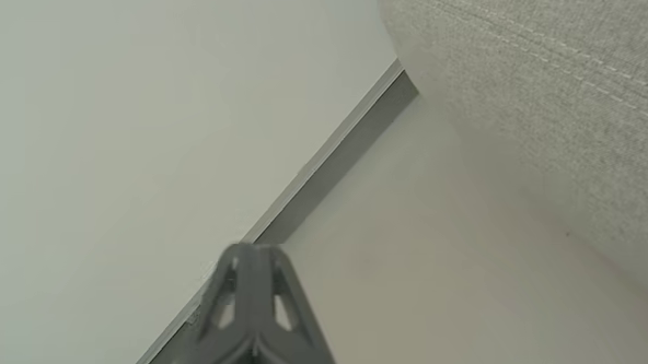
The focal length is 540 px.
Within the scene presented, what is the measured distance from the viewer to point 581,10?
23.5 cm

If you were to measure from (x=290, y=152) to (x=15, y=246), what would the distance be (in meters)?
0.426

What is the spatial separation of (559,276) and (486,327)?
0.290 ft

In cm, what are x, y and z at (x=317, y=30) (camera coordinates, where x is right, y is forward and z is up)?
(-1.1, 72.7, 19.2)

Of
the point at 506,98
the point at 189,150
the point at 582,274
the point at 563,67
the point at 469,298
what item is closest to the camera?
the point at 563,67

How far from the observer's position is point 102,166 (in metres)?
0.715

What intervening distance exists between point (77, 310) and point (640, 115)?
0.832 metres

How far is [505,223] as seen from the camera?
0.642 metres

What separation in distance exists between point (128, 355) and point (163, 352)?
0.293 ft

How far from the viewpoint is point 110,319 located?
2.806 feet

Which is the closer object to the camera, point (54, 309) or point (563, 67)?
point (563, 67)

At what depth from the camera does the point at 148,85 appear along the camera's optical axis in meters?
0.683

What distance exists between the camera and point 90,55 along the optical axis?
63.8cm

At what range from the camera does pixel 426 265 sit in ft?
2.268

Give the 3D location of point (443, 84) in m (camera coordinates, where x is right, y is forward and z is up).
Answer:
(0.071, 0.355, 0.058)

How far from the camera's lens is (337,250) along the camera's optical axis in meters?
0.822

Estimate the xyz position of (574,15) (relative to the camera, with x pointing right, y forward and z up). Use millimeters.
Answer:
(97, 239, 64)

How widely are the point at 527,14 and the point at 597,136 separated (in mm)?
64

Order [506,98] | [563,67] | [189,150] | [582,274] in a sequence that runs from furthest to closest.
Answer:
[189,150]
[582,274]
[506,98]
[563,67]

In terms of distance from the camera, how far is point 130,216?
2.525 feet

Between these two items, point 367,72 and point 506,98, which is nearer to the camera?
point 506,98

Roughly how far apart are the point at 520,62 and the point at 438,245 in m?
0.449
